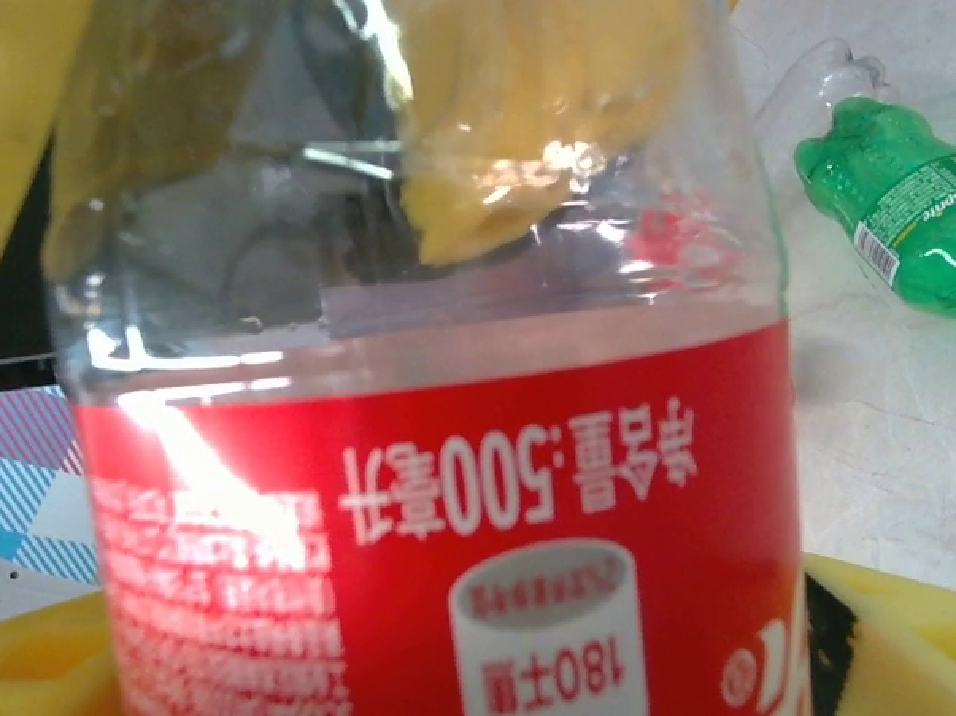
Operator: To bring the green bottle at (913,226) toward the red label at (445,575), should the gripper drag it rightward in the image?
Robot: no
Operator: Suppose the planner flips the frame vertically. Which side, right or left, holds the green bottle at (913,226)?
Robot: right
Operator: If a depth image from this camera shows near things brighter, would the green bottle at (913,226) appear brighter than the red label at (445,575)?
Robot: no
